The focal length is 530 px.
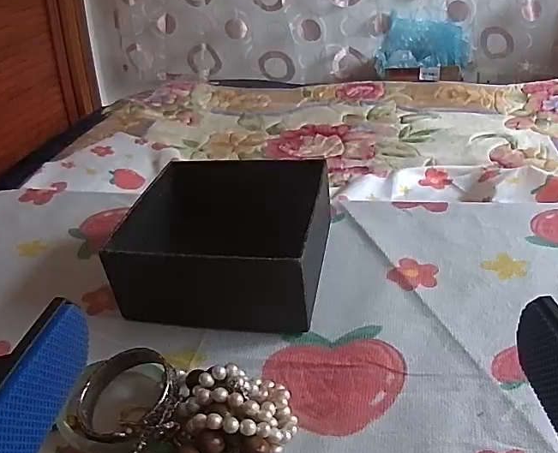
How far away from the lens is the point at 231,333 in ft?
1.06

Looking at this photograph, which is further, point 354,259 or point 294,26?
point 294,26

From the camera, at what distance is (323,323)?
1.063 feet

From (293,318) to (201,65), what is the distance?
2.13 meters

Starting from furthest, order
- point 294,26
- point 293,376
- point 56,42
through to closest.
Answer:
point 294,26
point 56,42
point 293,376

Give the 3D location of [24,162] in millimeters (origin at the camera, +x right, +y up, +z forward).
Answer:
(-623, 140, 1179)

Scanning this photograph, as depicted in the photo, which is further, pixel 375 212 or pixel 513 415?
pixel 375 212

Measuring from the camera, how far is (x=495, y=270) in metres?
0.34

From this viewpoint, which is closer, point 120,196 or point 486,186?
point 120,196

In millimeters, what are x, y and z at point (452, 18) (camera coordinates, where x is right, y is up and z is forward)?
(705, 836, 1947)

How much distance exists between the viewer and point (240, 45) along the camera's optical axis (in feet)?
7.15

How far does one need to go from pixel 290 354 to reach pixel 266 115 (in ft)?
3.84

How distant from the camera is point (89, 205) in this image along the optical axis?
0.49 meters

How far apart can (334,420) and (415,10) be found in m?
2.04

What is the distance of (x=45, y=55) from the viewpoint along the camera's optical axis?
1273 millimetres

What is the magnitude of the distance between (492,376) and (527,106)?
1.19 meters

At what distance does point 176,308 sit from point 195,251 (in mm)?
92

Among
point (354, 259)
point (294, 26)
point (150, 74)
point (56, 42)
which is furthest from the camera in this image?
point (150, 74)

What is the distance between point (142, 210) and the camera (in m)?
0.37

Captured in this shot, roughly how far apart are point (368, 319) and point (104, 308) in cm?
18.0

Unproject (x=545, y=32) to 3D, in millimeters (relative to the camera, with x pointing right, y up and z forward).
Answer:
(1080, 759, 1835)

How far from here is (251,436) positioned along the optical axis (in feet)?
0.76

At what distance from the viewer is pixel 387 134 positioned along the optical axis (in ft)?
4.03
